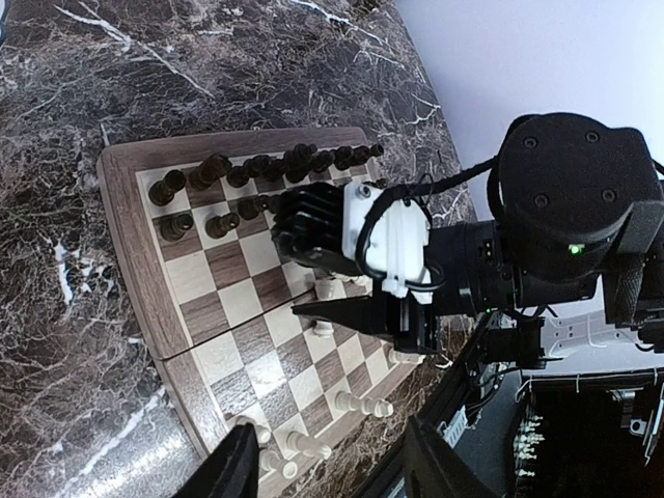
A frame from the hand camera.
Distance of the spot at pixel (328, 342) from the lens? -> 12.0 inches
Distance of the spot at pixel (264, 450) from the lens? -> 9.3 inches
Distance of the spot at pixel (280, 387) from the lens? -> 10.3 inches
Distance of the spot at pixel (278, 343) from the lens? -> 10.5 inches
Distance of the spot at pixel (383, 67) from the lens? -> 20.3 inches
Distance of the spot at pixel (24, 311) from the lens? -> 6.5 inches
